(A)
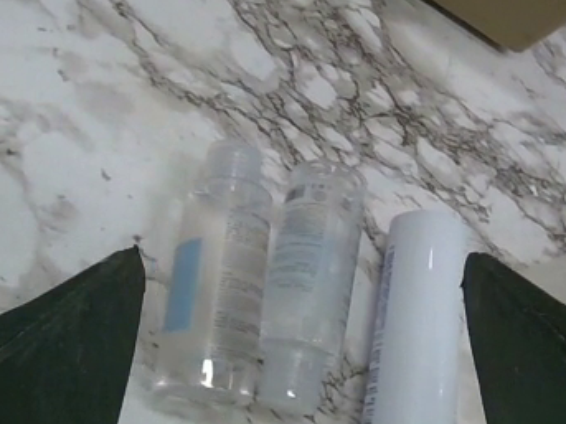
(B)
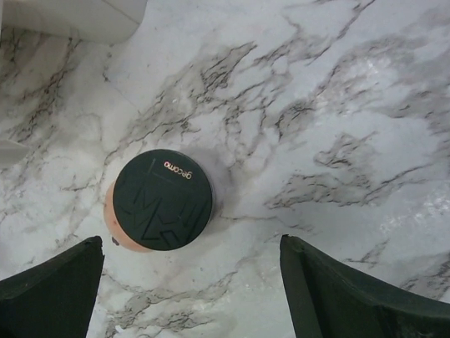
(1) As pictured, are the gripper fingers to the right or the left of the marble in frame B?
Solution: Left.
